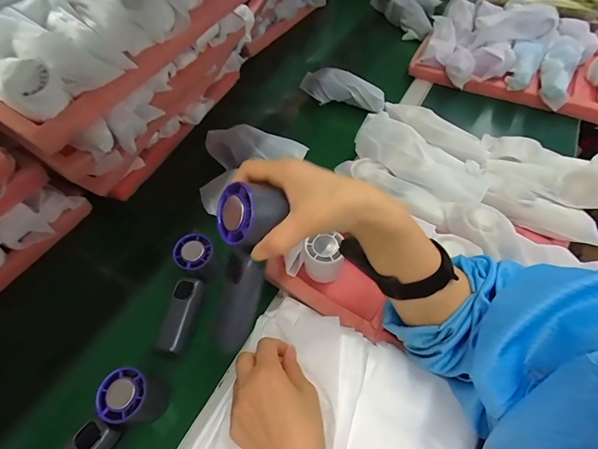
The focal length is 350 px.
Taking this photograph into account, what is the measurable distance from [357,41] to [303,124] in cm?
46.6

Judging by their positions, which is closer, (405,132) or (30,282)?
(405,132)

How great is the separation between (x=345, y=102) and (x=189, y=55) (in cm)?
32.5

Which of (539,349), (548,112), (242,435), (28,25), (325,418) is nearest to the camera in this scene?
(539,349)

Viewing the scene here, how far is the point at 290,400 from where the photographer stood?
311mm

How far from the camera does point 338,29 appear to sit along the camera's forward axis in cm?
136.9

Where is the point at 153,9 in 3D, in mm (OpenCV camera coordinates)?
(-200, -295, 484)

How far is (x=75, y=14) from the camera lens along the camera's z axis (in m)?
0.463

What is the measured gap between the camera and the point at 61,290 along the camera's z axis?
0.667 metres

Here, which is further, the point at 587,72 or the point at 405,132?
the point at 587,72

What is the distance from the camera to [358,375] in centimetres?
37.4

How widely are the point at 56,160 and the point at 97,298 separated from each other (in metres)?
0.320

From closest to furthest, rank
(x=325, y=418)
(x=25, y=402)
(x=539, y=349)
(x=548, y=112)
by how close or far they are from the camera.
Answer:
(x=539, y=349) → (x=325, y=418) → (x=25, y=402) → (x=548, y=112)

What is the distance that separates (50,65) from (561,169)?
0.697 metres

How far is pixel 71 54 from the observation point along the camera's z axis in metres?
0.444

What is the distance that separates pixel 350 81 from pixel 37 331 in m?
0.748

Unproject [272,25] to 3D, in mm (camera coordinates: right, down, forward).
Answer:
(-70, -520, 921)

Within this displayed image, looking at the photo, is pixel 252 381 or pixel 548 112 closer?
pixel 252 381

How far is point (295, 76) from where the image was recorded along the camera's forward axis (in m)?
1.055

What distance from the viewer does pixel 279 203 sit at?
30.5 centimetres

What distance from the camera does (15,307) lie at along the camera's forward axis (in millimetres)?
614

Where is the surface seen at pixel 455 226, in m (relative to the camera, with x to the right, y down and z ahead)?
(0.216, 0.002, 0.485)

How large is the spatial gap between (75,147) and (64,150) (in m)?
0.014
